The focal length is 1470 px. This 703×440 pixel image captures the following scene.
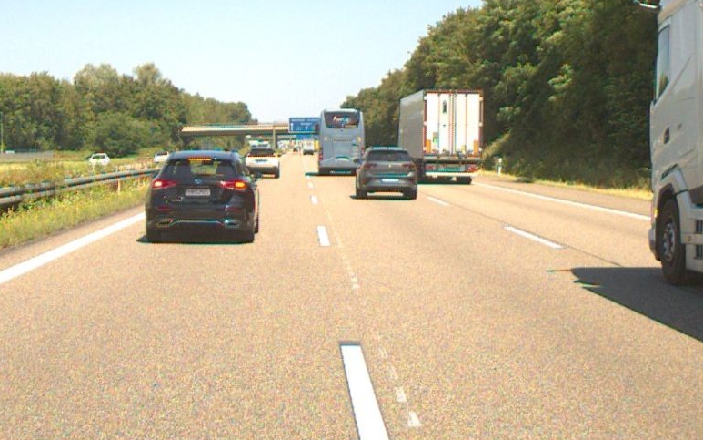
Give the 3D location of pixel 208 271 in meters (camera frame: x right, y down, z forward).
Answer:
(-1.81, 0.61, 18.60)

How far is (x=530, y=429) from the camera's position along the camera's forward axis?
809 cm

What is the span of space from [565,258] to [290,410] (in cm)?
1229

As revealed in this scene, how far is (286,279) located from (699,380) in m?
7.93

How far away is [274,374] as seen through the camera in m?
9.99

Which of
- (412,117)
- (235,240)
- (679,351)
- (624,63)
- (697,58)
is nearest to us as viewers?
(679,351)

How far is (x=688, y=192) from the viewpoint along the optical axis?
54.2ft

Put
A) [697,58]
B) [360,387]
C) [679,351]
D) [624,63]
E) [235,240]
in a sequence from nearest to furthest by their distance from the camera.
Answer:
[360,387] < [679,351] < [697,58] < [235,240] < [624,63]

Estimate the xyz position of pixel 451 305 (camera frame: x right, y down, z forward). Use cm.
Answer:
(97, 80, 1445)

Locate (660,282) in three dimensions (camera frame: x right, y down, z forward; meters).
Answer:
(3.57, 0.68, 17.15)

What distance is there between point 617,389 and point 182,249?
13.2 m

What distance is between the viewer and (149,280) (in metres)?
16.9

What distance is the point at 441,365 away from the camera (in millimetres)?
10432

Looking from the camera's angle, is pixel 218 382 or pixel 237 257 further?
pixel 237 257

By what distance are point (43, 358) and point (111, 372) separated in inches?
35.2

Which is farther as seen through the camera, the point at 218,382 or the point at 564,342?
the point at 564,342

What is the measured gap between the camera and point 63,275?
17.3m

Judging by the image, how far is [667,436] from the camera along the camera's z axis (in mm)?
8030

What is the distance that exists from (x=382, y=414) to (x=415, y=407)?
314 millimetres

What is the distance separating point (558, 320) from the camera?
13.4 metres

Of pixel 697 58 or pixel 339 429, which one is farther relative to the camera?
pixel 697 58

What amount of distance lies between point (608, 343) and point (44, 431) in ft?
17.3

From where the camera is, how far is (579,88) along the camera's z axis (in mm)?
74418
